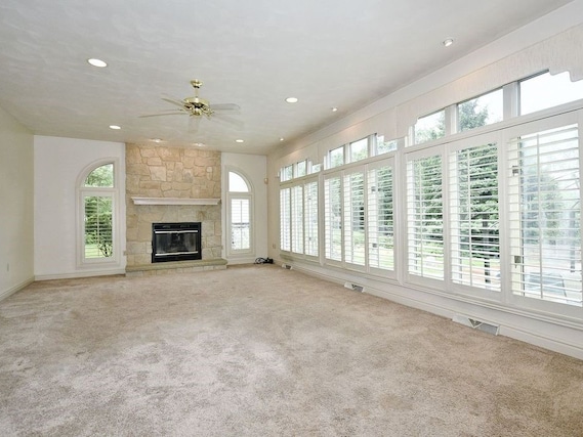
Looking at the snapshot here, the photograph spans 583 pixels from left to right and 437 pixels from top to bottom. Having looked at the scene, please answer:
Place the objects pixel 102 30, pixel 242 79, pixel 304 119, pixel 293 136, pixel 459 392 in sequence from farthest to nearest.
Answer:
1. pixel 293 136
2. pixel 304 119
3. pixel 242 79
4. pixel 102 30
5. pixel 459 392

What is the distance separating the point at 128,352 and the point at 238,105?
11.3 ft

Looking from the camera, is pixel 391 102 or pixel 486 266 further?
pixel 391 102

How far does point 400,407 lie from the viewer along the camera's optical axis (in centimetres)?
186

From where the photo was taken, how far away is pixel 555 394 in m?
1.93

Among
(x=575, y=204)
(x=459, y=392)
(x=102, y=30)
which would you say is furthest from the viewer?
(x=102, y=30)

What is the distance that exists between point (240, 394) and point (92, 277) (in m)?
5.86

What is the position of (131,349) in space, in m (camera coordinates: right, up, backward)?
(-1.41, -1.16, -2.87)

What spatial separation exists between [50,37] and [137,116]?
87.8 inches

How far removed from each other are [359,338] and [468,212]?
1671 millimetres

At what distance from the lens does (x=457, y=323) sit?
3.26 metres

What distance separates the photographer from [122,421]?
6.03 feet

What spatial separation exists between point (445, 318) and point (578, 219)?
1611 millimetres

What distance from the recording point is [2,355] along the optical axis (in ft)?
9.25

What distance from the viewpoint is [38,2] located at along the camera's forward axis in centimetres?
251

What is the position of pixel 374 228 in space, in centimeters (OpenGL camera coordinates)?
(118, -14, -447)

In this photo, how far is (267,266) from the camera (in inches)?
299

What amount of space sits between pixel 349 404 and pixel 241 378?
0.80m

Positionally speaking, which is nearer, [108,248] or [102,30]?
[102,30]

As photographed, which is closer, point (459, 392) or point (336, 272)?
point (459, 392)

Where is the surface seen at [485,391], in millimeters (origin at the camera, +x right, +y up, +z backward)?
(1242, -1108, -1989)

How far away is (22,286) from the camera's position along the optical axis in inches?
222

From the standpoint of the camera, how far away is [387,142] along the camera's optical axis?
14.5ft
